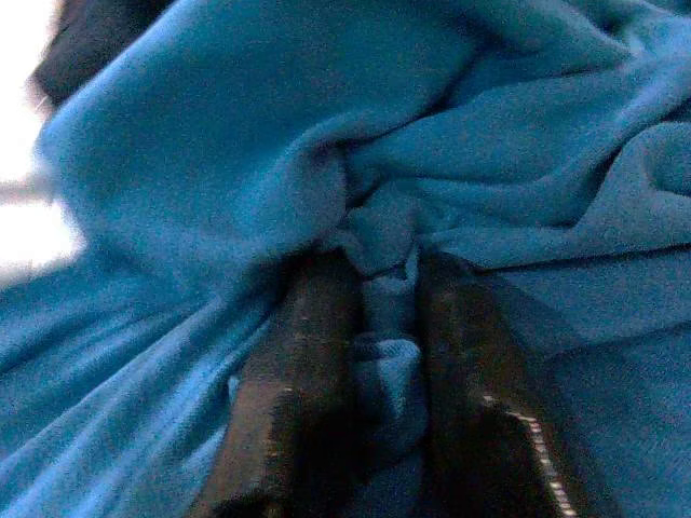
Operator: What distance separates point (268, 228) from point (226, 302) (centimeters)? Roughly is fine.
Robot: 2 cm.
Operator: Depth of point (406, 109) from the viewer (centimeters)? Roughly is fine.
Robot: 9 cm.
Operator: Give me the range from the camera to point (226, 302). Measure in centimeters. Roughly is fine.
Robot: 8 cm.
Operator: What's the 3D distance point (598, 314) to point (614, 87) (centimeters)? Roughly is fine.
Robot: 5 cm.
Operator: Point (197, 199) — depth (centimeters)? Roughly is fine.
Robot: 8 cm.
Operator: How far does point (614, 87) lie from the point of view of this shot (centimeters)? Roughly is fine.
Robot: 9 cm.
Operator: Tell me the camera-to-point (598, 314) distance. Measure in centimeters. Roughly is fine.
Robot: 9 cm.
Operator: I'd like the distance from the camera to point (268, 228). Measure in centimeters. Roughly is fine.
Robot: 8 cm.
